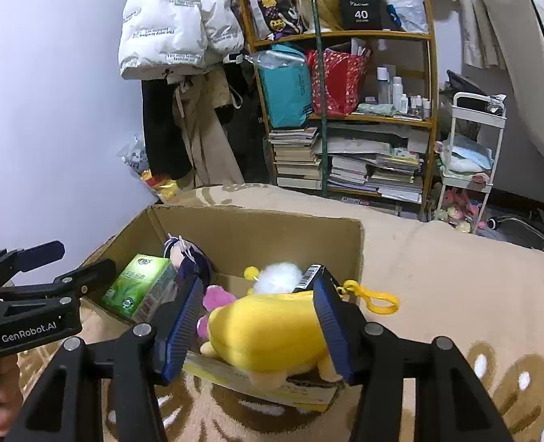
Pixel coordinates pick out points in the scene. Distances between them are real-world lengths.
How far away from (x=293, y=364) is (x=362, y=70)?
965 mm

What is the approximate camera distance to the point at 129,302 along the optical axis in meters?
0.19

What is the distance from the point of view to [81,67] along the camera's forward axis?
27.86 inches

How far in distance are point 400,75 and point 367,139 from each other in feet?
1.12

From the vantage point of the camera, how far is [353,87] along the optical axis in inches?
31.09

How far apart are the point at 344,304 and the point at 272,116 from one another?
95.6cm

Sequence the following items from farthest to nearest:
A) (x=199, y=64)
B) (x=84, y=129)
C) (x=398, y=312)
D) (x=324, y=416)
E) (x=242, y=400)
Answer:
(x=84, y=129) > (x=199, y=64) > (x=398, y=312) > (x=242, y=400) > (x=324, y=416)

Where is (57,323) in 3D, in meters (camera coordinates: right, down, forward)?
(-0.124, 0.062, 0.097)

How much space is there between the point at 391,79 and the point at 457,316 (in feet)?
2.96

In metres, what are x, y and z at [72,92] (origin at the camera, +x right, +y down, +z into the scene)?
(-0.852, -0.555, 0.717)

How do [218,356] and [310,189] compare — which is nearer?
[218,356]

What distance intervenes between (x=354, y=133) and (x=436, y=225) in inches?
27.61

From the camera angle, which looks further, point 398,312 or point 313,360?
point 398,312

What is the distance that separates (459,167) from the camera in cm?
63.3

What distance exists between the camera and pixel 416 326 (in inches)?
8.96

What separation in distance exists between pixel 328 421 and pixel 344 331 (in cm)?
17.3

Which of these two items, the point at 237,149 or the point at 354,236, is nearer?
the point at 354,236

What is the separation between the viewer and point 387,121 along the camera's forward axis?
800 mm

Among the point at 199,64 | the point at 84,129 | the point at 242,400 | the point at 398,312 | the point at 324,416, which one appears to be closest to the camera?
the point at 324,416

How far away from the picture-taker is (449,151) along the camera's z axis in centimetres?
63.0

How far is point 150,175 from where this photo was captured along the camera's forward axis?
3.407 feet

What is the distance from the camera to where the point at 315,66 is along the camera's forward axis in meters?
0.78

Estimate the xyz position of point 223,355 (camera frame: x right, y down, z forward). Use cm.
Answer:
(-2.7, 7.7, 12.7)
